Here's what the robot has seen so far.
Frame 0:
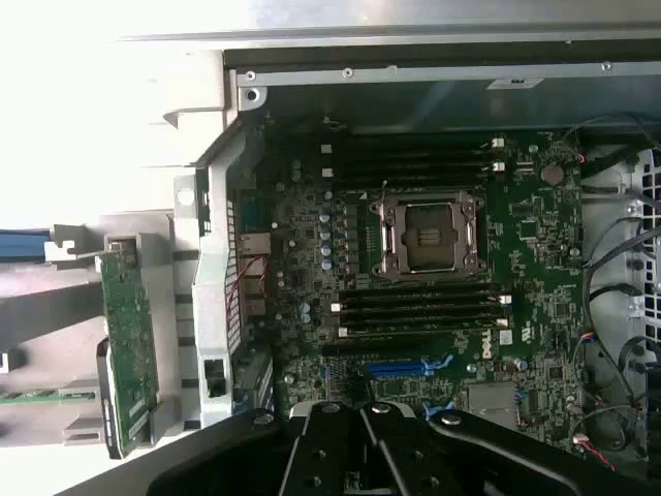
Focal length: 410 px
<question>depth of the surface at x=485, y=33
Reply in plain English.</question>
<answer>Estimated at 37.4 cm.</answer>
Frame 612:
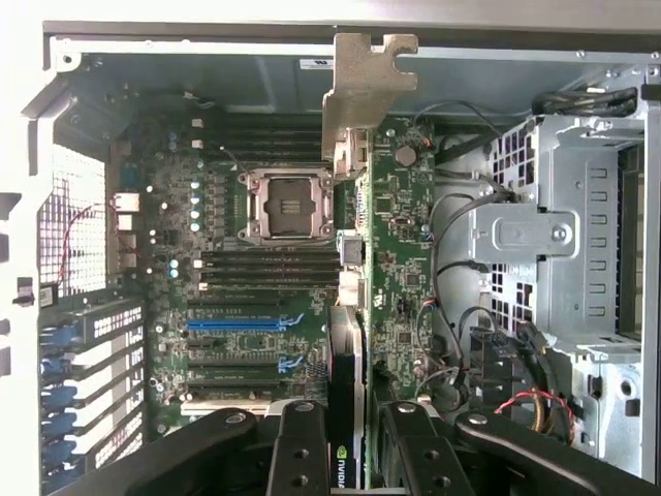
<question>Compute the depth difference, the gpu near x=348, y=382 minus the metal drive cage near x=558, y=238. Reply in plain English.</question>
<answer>I'd say -20.3 cm.</answer>
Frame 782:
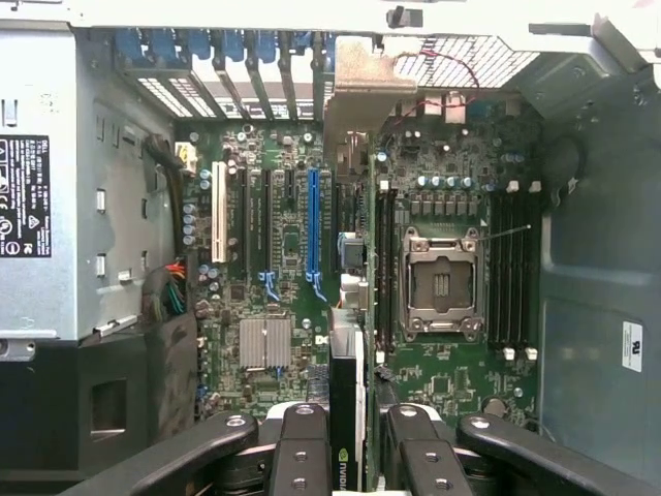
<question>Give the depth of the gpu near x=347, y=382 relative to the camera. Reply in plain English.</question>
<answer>Maybe 12.3 cm.</answer>
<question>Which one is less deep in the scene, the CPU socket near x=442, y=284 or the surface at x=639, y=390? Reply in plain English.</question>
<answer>The closer one is the surface at x=639, y=390.</answer>
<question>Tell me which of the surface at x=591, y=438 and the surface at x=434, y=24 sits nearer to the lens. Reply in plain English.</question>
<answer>Pretty sure it's the surface at x=434, y=24.</answer>
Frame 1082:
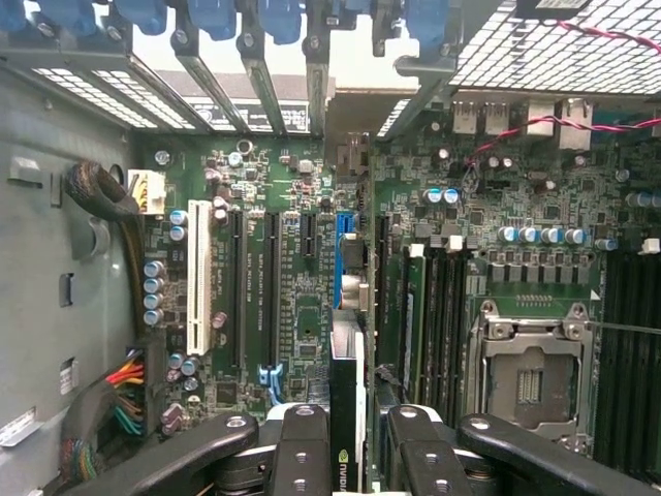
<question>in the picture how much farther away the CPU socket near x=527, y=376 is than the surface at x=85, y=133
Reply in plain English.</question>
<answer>Looks like 5.9 cm.</answer>
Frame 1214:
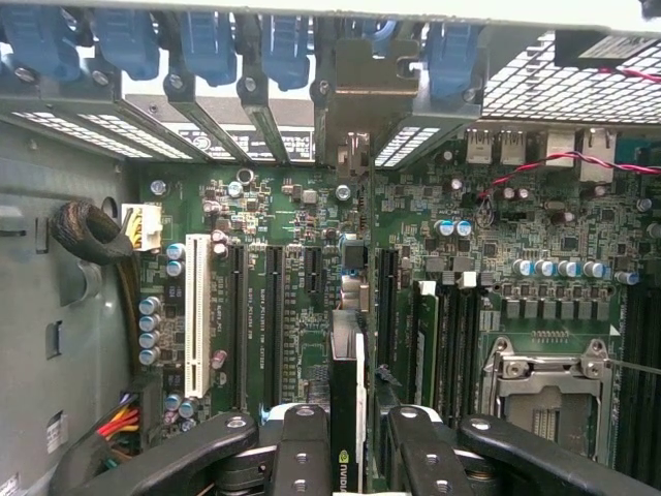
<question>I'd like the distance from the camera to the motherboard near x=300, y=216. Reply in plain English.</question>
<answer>It's 22.2 cm away.</answer>
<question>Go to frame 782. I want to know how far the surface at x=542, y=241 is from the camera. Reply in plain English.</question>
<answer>It's roughly 36.8 cm from the lens.</answer>
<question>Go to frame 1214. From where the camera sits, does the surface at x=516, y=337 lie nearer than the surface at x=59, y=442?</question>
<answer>no</answer>
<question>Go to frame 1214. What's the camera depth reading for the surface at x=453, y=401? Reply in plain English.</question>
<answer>Close to 22.7 cm.</answer>
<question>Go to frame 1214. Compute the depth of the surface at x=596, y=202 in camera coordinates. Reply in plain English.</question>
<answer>Depth: 22.7 cm.</answer>
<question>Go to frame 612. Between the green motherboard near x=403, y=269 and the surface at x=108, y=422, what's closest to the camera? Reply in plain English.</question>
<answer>Going with the surface at x=108, y=422.</answer>
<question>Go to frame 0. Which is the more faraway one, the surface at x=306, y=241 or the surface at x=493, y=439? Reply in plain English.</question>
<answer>That would be the surface at x=306, y=241.</answer>
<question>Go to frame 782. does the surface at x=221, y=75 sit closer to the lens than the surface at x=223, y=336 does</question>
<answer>yes</answer>
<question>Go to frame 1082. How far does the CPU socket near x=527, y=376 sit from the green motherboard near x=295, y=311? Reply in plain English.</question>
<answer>It comes to 14.5 cm.</answer>
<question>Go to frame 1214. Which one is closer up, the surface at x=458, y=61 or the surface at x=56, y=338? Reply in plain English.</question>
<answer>The surface at x=458, y=61 is closest.</answer>
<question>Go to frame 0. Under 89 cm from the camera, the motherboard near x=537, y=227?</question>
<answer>yes</answer>
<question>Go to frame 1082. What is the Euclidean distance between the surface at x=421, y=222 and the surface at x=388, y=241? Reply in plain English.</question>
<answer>~2.2 cm</answer>
